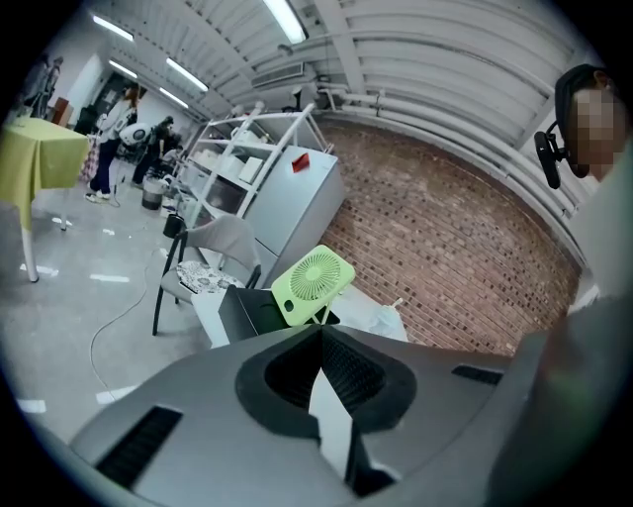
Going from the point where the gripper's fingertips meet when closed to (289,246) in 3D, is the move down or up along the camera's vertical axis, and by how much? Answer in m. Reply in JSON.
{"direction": "up", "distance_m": 0.097}

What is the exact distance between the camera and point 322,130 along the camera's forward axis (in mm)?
1808

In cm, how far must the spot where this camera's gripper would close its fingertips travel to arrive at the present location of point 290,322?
17.8

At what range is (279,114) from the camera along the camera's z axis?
124.2 cm

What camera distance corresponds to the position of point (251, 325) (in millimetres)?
198

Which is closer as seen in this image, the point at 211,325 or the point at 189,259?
the point at 211,325

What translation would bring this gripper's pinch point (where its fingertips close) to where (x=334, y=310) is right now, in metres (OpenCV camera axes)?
(0.061, 0.195, 0.497)

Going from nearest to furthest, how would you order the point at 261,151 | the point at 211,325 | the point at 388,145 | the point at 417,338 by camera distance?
the point at 211,325 < the point at 417,338 < the point at 261,151 < the point at 388,145

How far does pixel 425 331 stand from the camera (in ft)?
3.709

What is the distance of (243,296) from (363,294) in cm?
110.3

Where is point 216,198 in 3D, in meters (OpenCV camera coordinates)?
(-1.297, -0.675, 1.624)

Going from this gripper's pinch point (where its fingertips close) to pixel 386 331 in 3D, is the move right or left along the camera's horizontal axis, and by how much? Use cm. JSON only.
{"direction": "right", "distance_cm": 22.7}

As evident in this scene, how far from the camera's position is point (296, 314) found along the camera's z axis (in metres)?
0.266

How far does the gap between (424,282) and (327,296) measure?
135.5cm

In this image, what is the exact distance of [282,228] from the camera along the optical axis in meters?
1.097

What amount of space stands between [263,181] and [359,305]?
127.8 cm

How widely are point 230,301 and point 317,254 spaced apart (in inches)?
8.09

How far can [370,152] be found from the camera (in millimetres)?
1519

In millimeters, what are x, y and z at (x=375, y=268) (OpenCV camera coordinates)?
(547, 165, 1385)

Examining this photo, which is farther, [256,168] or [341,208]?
[341,208]

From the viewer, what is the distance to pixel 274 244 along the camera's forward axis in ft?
3.641

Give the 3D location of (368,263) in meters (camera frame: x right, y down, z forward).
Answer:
(0.486, 0.119, 1.415)

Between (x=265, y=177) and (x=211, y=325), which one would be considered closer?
(x=211, y=325)

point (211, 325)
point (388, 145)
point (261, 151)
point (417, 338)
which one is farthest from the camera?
point (388, 145)

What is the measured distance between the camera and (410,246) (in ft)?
4.206

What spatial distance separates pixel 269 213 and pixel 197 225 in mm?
1413

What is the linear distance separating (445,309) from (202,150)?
463.6 centimetres
